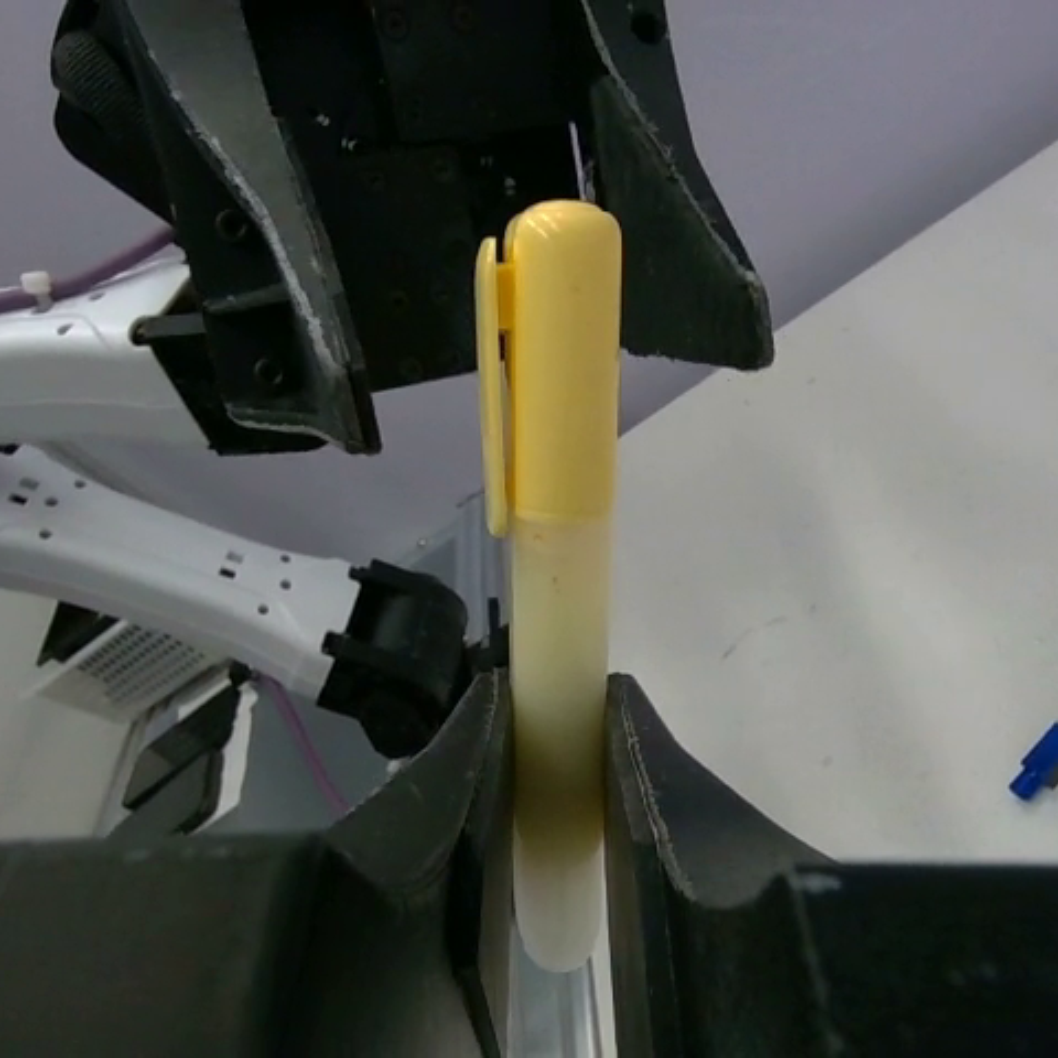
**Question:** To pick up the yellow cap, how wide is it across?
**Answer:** The physical width of the yellow cap comes out to 2 cm.

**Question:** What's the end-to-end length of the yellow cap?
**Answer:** End to end, the yellow cap spans about 4 cm.

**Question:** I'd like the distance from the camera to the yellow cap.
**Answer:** The camera's distance to the yellow cap comes out to 11 cm.

